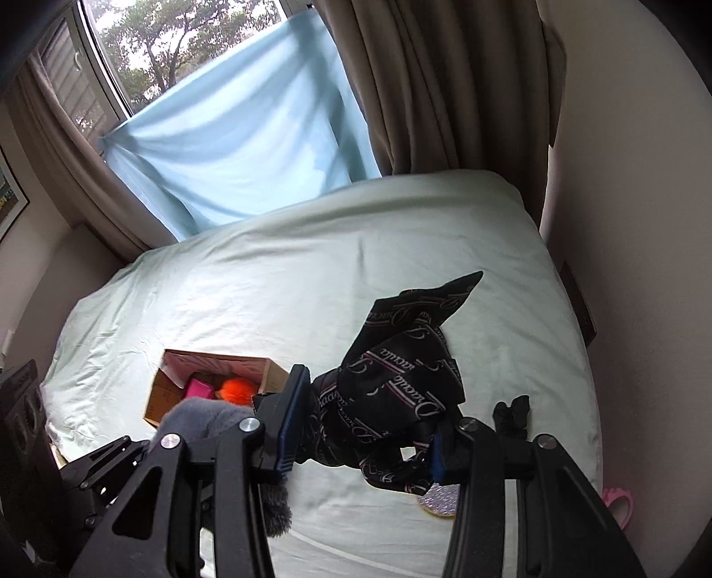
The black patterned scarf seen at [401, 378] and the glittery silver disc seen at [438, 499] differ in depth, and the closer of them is the black patterned scarf.
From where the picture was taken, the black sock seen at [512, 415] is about 12 inches away.
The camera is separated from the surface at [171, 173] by 37 inches.
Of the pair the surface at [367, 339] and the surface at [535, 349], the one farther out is the surface at [535, 349].
